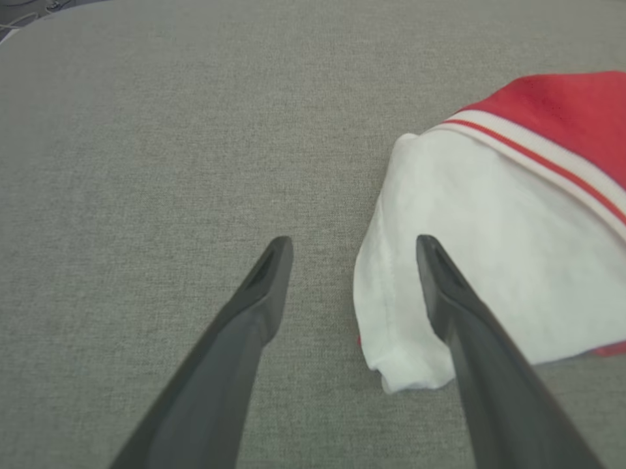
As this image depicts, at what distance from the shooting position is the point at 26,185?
0.663 ft

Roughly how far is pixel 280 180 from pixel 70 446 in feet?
0.509

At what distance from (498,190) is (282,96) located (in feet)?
0.506

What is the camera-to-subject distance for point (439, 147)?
0.147m

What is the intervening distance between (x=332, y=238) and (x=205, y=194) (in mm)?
77

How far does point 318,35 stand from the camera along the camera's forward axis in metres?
0.254

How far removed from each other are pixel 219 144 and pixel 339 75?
100 mm

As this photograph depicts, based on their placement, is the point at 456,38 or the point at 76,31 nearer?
the point at 456,38

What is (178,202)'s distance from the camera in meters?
0.185

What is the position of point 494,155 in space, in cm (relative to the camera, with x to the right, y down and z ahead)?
(8.4, -3.7, 13.9)

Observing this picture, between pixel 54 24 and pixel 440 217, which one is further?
pixel 54 24

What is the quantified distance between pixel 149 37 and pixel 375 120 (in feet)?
0.693

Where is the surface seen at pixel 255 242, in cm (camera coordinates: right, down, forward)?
(-3.0, 0.4, 17.1)

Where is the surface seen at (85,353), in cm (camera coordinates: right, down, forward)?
(-10.5, 5.5, 15.5)

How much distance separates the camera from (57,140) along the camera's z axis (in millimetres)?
218

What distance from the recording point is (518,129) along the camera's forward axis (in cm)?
13.6

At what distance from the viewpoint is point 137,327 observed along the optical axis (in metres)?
0.158

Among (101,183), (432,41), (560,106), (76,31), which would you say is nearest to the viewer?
(560,106)

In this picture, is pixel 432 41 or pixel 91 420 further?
pixel 432 41

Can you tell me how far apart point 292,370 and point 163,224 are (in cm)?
10.4

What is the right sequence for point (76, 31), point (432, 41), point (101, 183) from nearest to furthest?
point (101, 183)
point (432, 41)
point (76, 31)

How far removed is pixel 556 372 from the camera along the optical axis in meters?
0.135

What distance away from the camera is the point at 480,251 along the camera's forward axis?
130 millimetres
